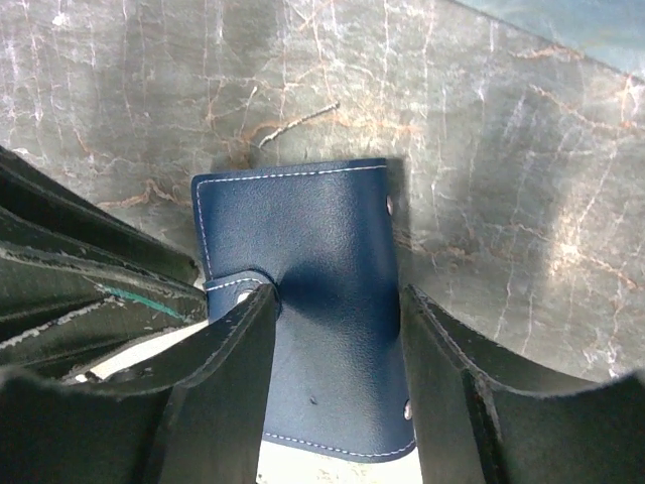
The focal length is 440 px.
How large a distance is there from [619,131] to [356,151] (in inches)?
3.14

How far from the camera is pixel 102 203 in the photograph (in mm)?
203

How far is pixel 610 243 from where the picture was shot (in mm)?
127

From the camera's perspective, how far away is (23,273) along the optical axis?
12.7cm

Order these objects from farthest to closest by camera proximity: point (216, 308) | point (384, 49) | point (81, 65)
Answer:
point (81, 65), point (216, 308), point (384, 49)

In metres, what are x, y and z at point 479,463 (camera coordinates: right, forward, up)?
(0.023, 0.063, -0.033)

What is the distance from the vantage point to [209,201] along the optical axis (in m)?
0.164

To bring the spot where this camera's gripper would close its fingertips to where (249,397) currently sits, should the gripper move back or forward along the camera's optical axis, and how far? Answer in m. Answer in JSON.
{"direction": "back", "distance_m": 0.044}

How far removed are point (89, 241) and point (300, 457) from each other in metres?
0.125

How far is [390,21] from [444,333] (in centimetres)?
10.0

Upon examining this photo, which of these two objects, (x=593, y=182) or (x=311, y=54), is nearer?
(x=593, y=182)

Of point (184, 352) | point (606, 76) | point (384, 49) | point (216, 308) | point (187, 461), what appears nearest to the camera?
point (187, 461)

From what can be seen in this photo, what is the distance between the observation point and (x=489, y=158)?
0.136 m

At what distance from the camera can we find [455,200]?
14.2 cm

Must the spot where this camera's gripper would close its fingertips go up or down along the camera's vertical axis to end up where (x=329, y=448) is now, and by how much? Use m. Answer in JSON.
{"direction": "down", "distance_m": 0.060}

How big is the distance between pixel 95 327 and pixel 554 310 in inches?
5.97

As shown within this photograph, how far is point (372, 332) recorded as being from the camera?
0.144 metres

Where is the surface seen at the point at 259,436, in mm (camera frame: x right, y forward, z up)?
(-17, 117, -52)

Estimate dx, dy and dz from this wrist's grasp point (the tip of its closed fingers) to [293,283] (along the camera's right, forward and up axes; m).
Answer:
(-0.015, 0.004, 0.003)

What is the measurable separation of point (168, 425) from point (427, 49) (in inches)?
5.00

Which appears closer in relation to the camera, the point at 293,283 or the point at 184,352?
the point at 184,352

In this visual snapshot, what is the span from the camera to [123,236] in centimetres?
16.4

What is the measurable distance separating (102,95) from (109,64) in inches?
0.53

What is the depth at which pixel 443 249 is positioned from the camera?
0.483 feet

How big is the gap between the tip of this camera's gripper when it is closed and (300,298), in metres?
0.013

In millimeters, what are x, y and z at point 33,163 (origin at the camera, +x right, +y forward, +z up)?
(-138, 214, 37)

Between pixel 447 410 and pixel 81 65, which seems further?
pixel 81 65
